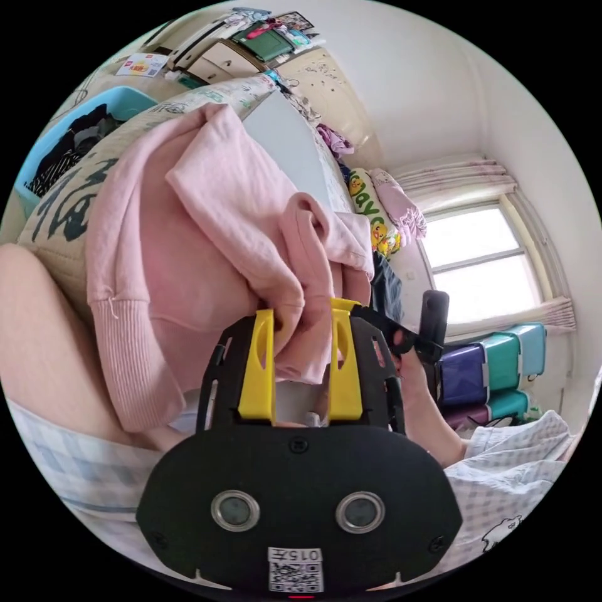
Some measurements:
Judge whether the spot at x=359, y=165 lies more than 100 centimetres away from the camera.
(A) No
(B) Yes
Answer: B
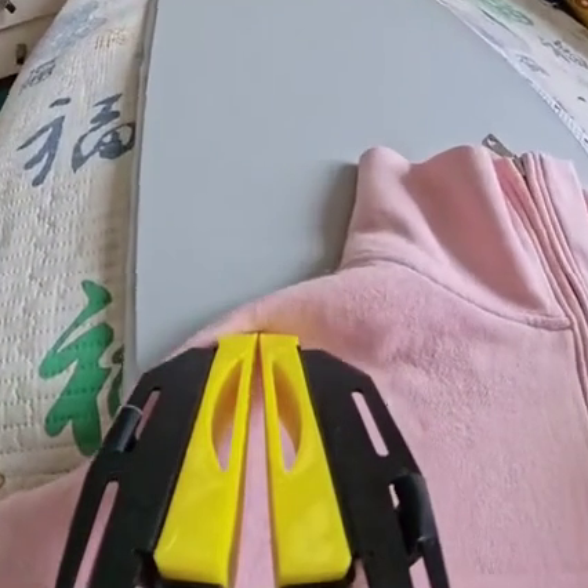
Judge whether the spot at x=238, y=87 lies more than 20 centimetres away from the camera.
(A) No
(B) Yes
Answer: B
